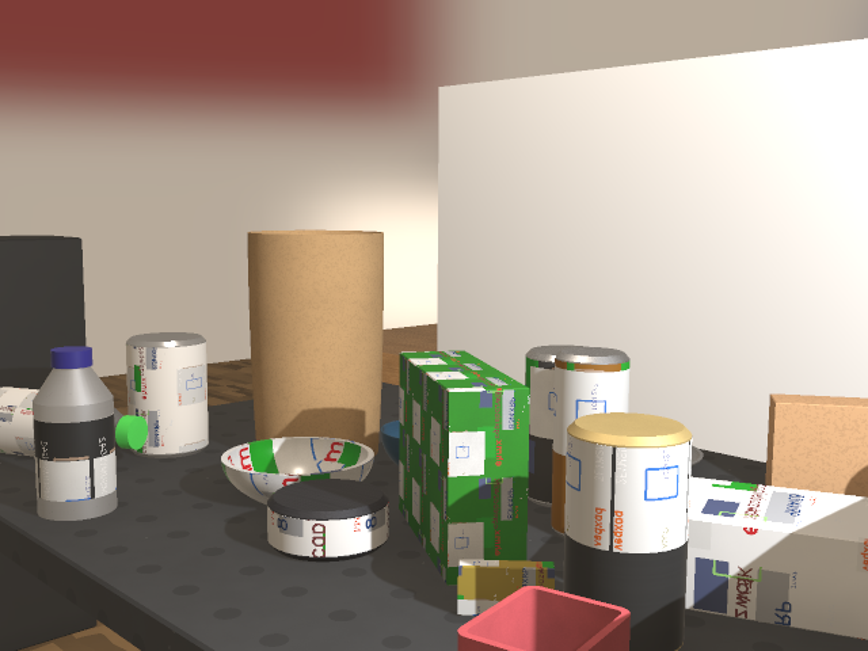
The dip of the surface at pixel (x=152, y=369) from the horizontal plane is 90 degrees.
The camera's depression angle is 7 degrees.
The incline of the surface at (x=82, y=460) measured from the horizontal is 90 degrees.
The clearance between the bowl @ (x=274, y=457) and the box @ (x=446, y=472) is 30 millimeters.
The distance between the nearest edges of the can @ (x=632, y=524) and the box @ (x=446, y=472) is 64 millimeters.
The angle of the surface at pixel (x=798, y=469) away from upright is 0 degrees.
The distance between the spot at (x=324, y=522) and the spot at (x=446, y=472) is 97 millimeters.
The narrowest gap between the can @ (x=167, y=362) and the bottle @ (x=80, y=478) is 121 millimeters.
